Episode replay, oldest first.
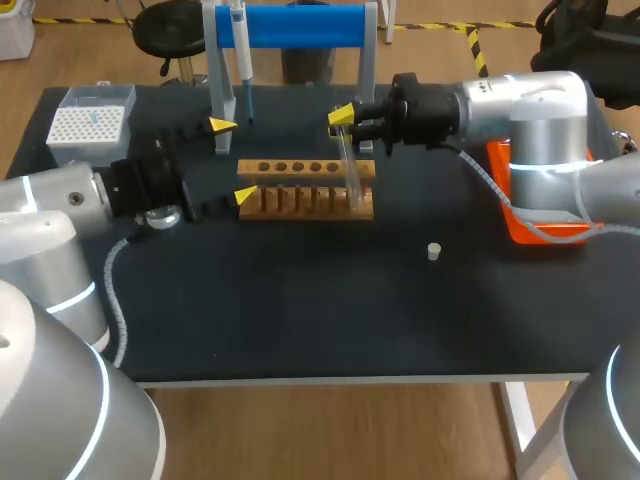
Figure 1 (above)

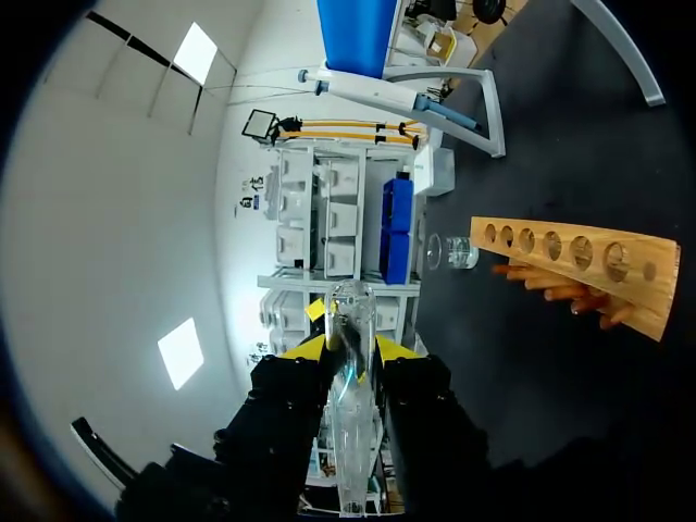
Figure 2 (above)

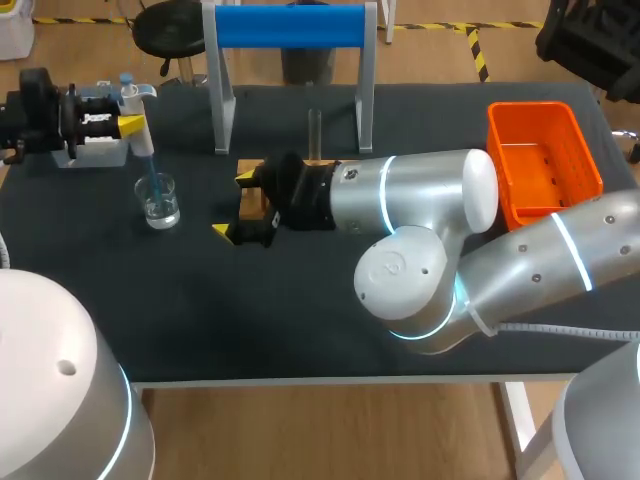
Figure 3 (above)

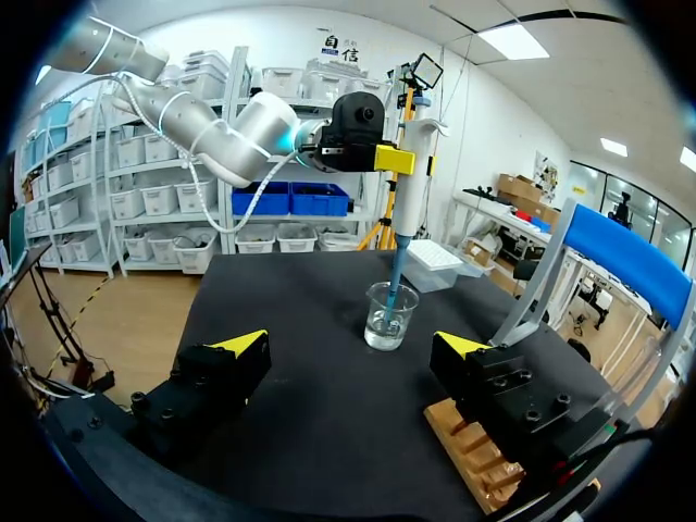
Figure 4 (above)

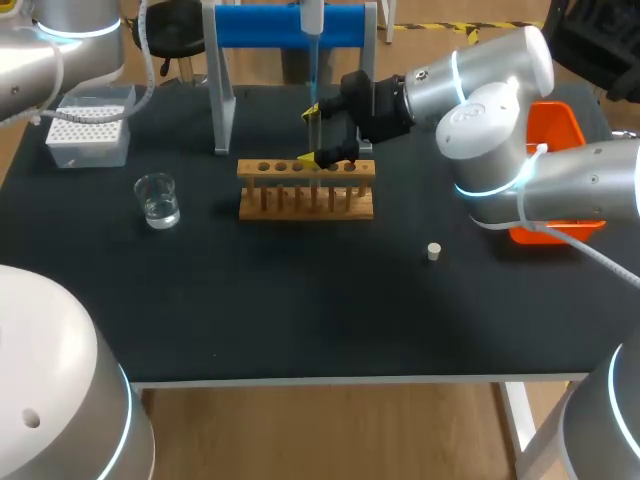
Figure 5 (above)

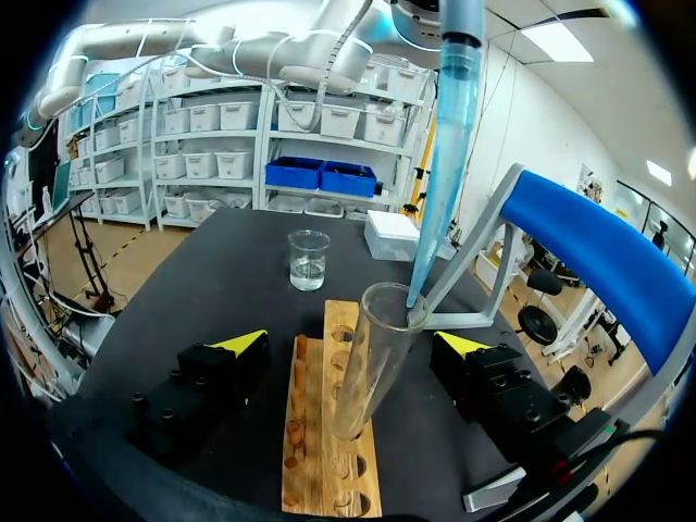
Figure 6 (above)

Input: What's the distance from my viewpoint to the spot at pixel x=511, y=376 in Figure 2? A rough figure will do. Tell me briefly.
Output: Roughly 226 millimeters.
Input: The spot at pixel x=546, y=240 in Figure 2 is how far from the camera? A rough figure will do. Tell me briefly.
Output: 125 millimeters.
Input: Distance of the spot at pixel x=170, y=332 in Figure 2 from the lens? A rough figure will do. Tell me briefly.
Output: Estimated at 1553 millimeters.
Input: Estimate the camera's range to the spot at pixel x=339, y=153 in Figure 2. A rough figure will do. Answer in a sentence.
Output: That's 1991 millimeters.
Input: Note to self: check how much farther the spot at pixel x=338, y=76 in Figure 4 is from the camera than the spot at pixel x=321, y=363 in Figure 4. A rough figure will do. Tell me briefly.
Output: 1003 millimeters.
